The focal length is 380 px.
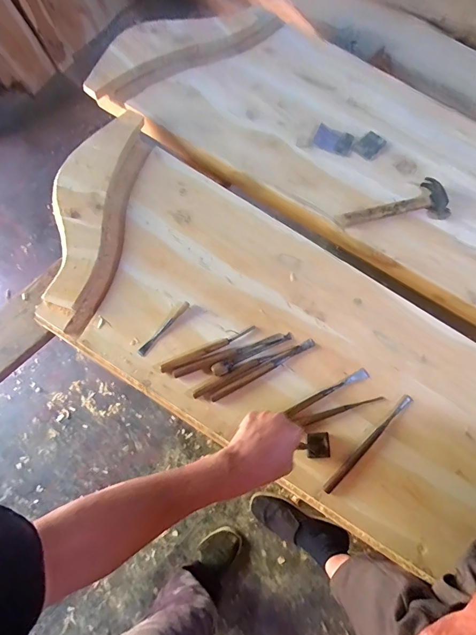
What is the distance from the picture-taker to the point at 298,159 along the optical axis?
1.046 m

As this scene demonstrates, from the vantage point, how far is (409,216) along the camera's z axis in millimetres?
941

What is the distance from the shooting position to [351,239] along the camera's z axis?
0.943 m

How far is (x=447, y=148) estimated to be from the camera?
102.0 centimetres

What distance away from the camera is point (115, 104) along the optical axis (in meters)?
1.298

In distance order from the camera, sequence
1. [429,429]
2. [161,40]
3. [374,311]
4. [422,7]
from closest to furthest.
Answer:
1. [429,429]
2. [374,311]
3. [161,40]
4. [422,7]

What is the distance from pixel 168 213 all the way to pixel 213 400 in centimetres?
50.2

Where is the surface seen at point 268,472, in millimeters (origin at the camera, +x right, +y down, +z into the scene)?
(40, 206, 508)

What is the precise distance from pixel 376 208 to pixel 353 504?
67.9 cm

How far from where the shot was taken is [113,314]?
36.18 inches

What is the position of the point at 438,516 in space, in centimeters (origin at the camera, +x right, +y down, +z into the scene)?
(38.5, 38.2, 73.3)

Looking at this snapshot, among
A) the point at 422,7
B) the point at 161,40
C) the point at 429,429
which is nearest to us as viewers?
the point at 429,429

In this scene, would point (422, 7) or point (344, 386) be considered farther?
point (422, 7)

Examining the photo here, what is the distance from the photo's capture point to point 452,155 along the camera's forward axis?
1008 millimetres

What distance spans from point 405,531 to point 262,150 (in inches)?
38.22

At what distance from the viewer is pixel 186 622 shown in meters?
0.701

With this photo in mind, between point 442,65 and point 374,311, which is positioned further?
point 442,65

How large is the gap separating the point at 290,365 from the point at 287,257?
0.264 meters

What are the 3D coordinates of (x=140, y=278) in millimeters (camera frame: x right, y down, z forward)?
(-237, -96, 932)

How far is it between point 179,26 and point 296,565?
1.773 meters

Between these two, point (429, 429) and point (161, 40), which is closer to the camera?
point (429, 429)

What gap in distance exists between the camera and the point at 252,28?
1.262 meters

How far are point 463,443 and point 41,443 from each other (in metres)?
1.395
